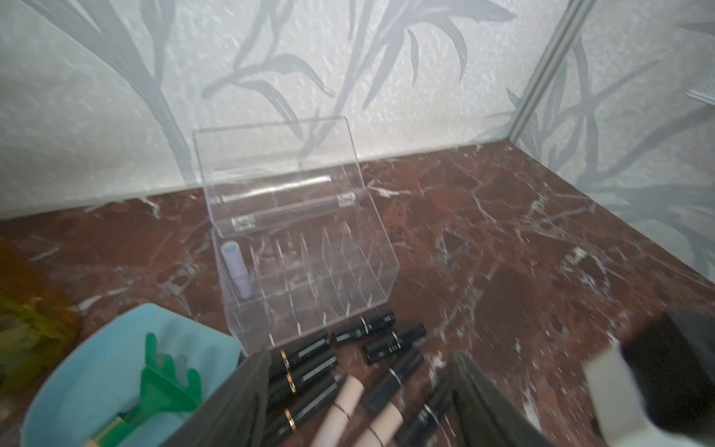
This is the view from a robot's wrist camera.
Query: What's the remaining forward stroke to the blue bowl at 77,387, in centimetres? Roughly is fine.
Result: 8 centimetres
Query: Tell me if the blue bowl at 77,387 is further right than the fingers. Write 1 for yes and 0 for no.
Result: 0
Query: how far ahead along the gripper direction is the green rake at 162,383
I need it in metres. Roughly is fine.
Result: 0.08 metres
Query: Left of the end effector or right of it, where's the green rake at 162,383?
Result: left
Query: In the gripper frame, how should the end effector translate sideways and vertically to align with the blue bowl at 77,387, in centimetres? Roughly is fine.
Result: left: 25 centimetres; down: 14 centimetres
